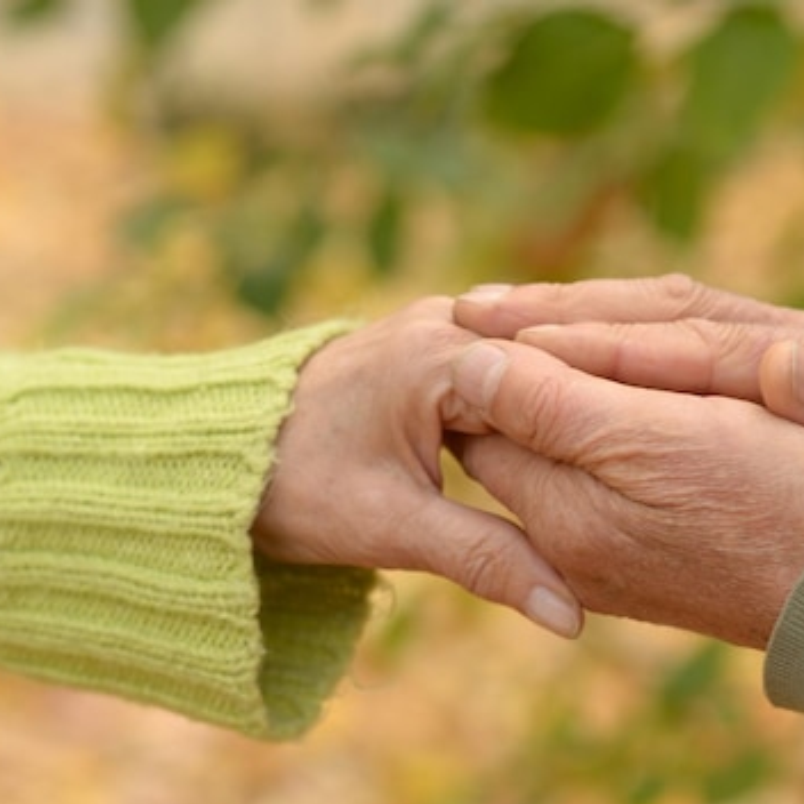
In reality, the green leaf near (x=563, y=74) is 4.5 cm wide.
Judging by eye, the green leaf near (x=563, y=74) is 106.0 cm from the camera.
